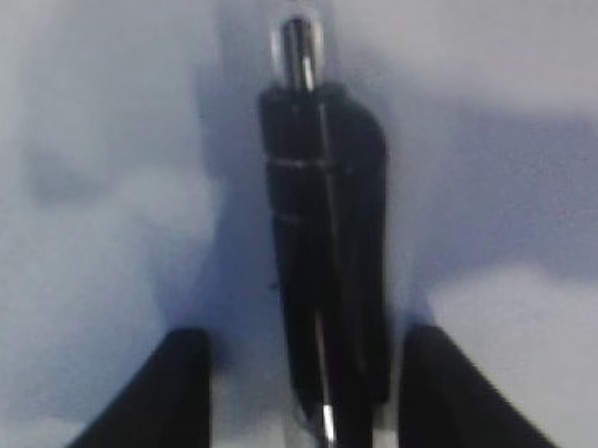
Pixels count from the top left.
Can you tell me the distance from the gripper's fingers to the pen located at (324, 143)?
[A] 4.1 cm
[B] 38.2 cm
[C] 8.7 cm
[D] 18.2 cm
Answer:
A
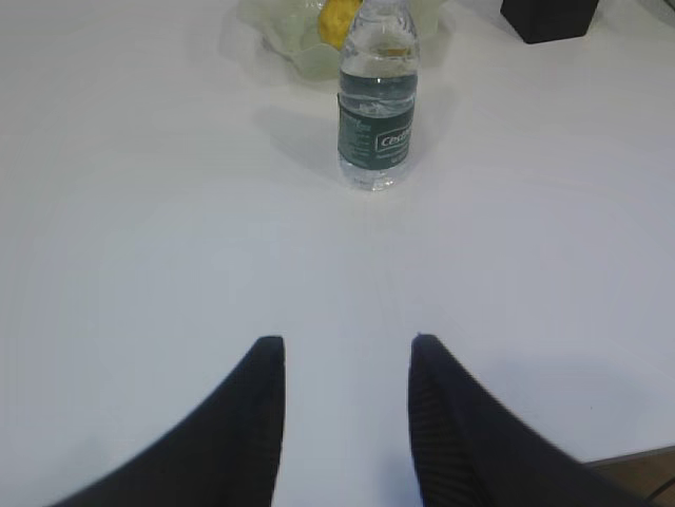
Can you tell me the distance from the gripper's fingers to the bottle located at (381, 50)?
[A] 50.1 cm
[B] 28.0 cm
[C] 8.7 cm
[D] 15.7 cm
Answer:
B
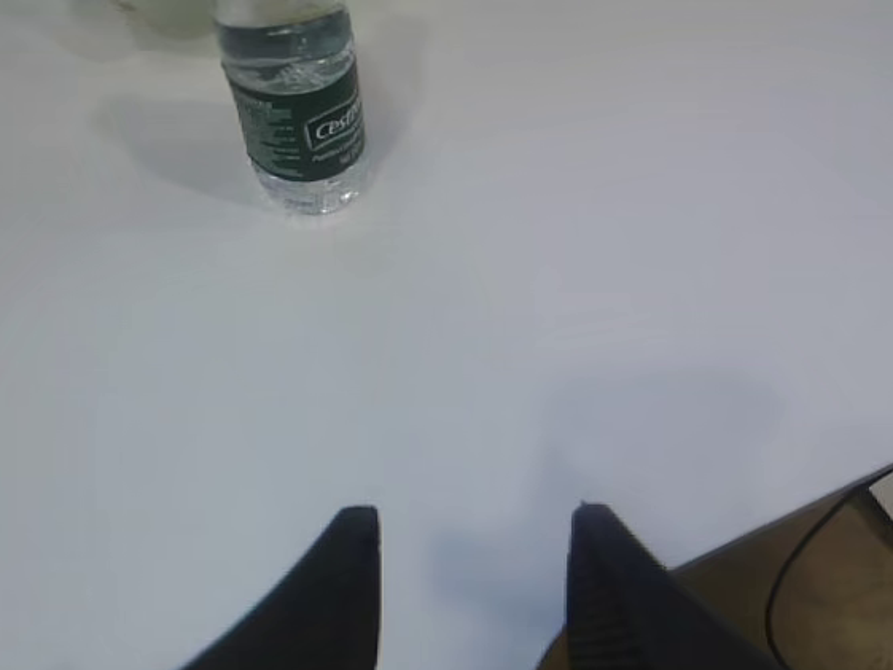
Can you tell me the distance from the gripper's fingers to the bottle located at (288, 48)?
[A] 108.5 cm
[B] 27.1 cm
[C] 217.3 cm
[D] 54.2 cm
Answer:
B
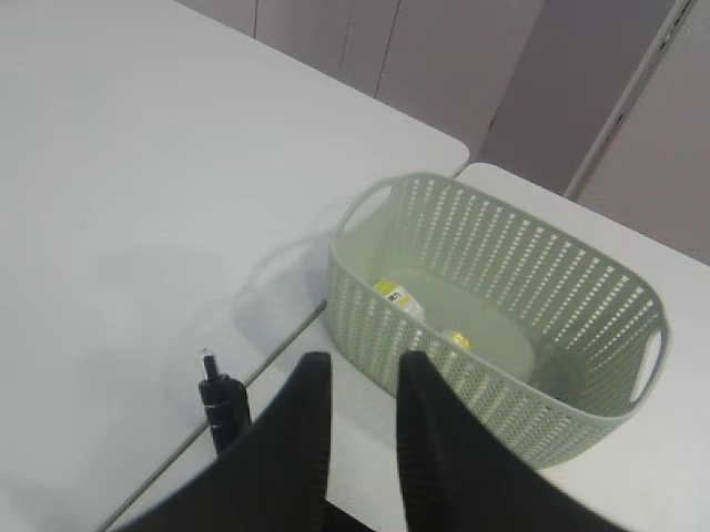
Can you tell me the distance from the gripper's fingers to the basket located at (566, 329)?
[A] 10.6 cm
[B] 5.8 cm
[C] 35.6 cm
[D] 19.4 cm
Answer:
C
